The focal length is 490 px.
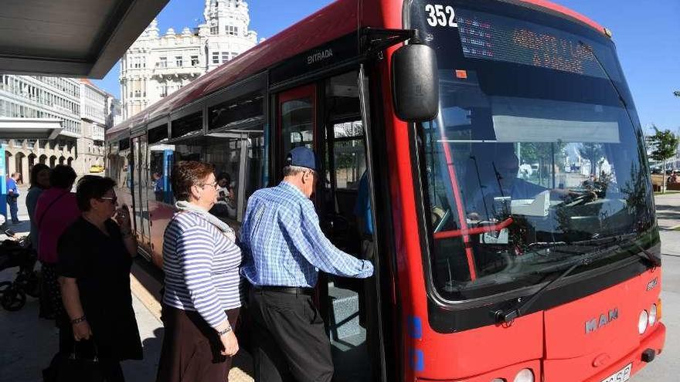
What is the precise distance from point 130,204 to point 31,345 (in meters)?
5.43

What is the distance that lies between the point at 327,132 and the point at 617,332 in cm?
230

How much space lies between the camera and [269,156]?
3.94m

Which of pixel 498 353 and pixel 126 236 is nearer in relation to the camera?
pixel 498 353

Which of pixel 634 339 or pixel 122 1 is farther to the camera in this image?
pixel 122 1

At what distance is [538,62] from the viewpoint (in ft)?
9.88

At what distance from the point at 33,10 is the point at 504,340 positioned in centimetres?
675

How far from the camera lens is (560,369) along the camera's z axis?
9.14ft

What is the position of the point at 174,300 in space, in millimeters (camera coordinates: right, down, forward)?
(-887, 587, 2602)

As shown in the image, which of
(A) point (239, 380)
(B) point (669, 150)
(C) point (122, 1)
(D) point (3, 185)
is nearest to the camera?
(A) point (239, 380)

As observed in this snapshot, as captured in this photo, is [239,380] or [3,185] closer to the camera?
[239,380]

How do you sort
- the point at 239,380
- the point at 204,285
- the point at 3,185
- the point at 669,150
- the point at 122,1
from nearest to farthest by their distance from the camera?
1. the point at 204,285
2. the point at 239,380
3. the point at 122,1
4. the point at 3,185
5. the point at 669,150

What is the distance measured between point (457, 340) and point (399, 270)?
46 centimetres

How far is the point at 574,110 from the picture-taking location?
10.2 ft

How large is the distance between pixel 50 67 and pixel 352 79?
8.33m

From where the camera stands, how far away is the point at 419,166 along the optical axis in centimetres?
262

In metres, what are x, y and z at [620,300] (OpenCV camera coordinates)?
(1.80, 0.70, 3.12)

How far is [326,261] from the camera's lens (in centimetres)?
258

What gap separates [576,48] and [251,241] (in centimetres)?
246

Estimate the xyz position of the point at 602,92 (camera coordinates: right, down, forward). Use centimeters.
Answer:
(177, -67, 328)

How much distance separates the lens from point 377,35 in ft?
8.78

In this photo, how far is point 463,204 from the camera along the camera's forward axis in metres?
2.66

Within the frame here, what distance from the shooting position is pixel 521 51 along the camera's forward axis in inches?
117
